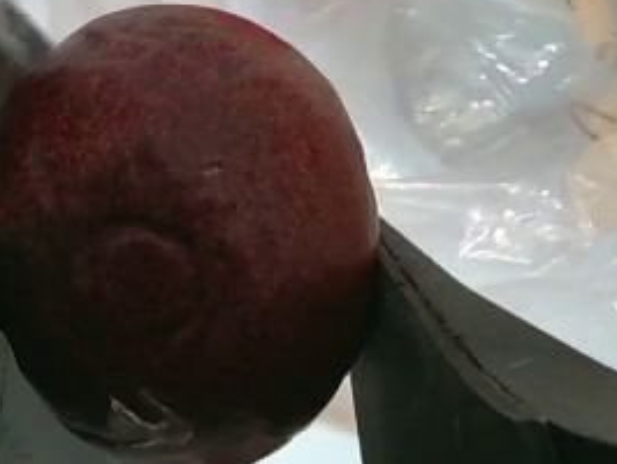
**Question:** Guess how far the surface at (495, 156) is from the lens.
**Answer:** About 289 millimetres

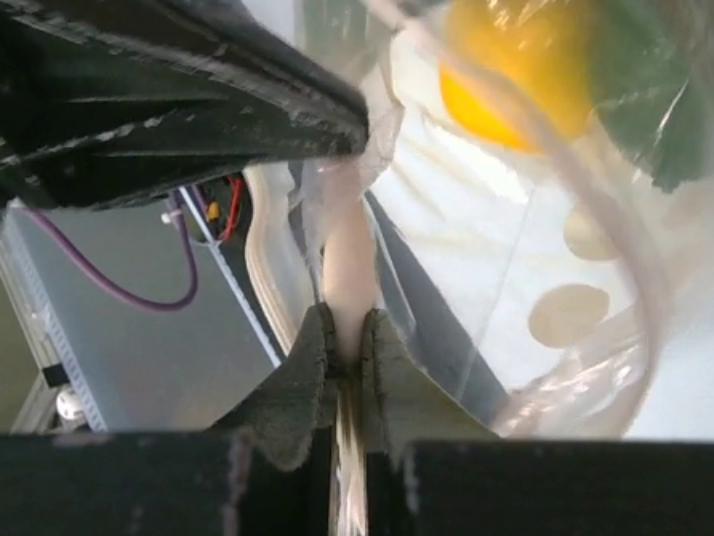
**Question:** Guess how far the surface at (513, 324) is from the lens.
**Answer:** About 364 millimetres

